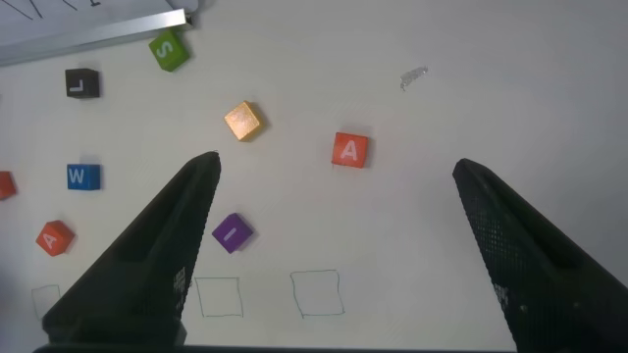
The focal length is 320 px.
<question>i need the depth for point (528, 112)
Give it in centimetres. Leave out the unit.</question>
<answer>28.4</answer>
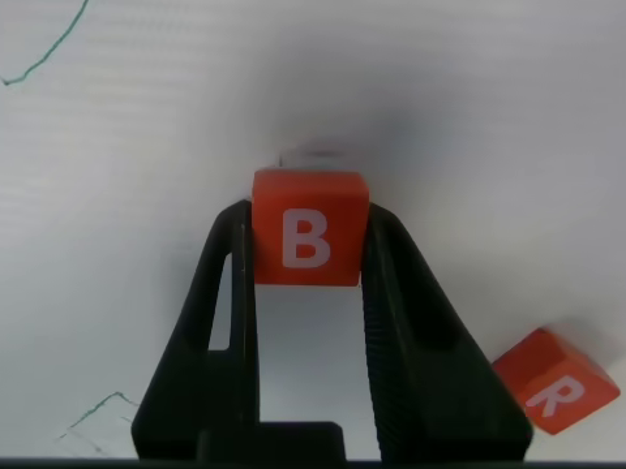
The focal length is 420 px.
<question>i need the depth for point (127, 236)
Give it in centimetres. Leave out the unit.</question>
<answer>13.4</answer>
